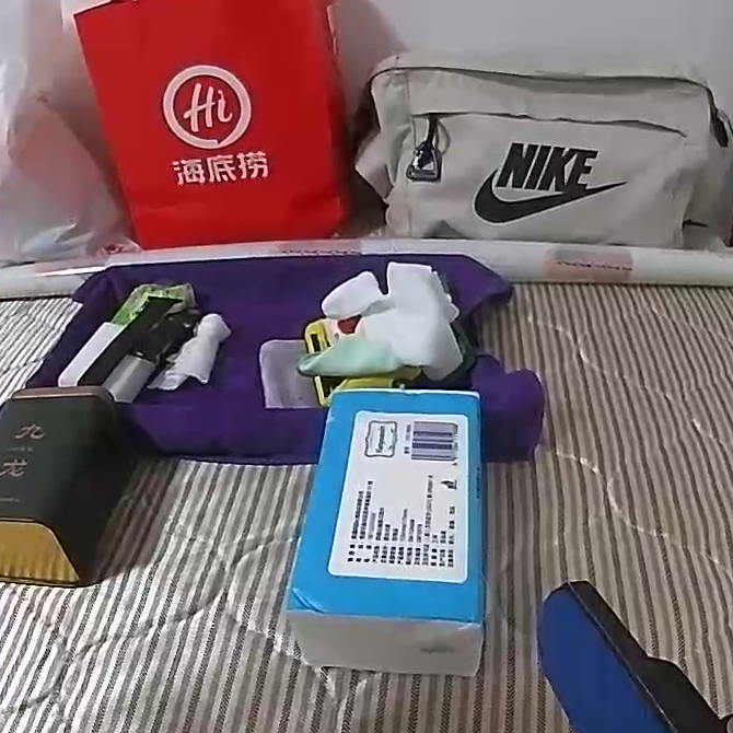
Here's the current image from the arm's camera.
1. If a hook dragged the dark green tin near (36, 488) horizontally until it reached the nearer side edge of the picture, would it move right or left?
left
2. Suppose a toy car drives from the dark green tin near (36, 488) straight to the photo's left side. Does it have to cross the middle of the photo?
no
